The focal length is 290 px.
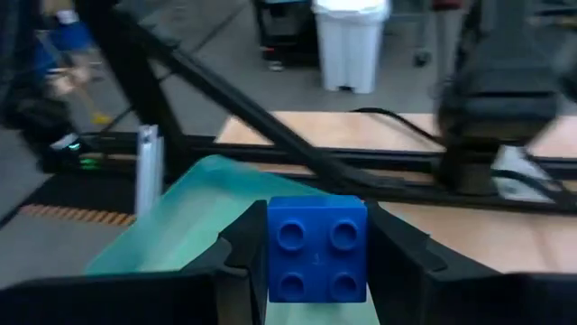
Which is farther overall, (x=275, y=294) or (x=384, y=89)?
(x=384, y=89)

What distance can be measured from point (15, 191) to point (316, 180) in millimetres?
1828

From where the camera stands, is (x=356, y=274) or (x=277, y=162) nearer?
(x=356, y=274)

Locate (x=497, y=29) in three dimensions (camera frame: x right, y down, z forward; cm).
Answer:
(18.4, -11.9, 25.5)

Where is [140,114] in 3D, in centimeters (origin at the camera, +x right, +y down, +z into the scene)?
(-17.2, -5.7, 33.5)

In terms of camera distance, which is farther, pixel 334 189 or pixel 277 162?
pixel 277 162

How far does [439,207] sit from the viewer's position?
0.341 m

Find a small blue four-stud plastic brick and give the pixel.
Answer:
[315,248]

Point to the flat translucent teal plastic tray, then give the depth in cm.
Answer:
(172, 227), 34.6 cm

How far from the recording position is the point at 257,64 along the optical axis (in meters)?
2.439

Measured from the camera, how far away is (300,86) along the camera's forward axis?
6.887 feet

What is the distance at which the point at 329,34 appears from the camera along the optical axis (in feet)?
6.052

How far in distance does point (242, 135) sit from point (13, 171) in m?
1.859

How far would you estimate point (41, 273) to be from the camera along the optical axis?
1.129 m

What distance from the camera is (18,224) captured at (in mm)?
1323

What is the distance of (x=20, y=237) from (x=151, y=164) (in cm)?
140.8

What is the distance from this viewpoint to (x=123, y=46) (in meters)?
0.282

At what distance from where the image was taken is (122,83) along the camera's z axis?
310mm

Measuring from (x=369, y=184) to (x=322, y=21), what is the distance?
1726 millimetres
